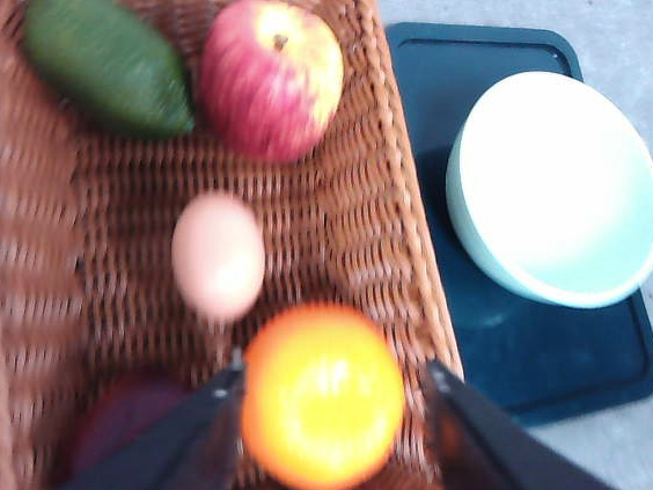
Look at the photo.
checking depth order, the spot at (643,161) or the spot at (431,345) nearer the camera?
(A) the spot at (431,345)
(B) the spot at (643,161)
(A) the spot at (431,345)

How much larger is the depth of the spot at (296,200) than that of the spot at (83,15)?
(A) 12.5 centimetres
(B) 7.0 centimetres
(B) 7.0 centimetres

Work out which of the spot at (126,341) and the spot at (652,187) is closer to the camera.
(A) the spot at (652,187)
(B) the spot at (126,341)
(B) the spot at (126,341)

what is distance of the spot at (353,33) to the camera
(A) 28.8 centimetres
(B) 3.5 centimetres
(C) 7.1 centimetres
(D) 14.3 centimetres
(A) 28.8 centimetres

